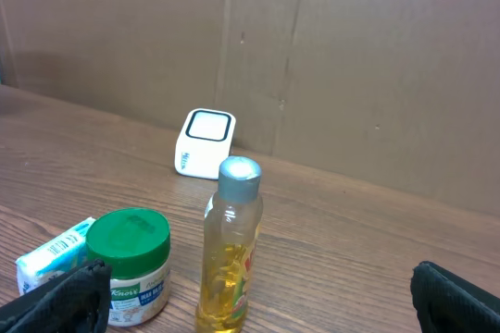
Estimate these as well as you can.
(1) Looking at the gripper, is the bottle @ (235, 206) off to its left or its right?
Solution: Should be left.
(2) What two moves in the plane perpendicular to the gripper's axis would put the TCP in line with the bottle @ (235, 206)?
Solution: You'd move 2.4 centimeters left and 4.6 centimeters down.
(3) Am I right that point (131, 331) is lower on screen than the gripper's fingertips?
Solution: Yes.
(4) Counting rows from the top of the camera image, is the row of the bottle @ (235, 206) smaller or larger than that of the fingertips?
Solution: The row number is smaller for the bottle @ (235, 206).
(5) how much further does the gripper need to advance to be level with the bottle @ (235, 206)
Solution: Around 11.3 centimeters forward.
